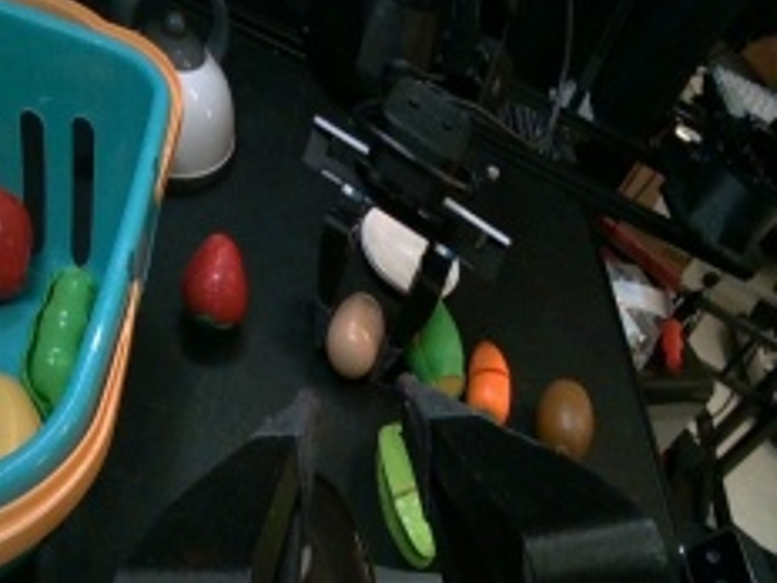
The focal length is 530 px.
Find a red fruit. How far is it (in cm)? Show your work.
Location: (212, 283)
Opposite edges: (182, 281), (246, 281)
Size in the image = 246 − 182 = 64 px
Actual size ≈ 4.3 cm
Distance from the camera = focal length × actual size / size in the image = 530 × 4.3 / 64 = 35.6 cm
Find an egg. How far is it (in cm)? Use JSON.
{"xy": [564, 417], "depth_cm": 41.7}
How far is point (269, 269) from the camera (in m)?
0.44
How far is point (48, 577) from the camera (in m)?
0.27
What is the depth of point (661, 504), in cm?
45.1
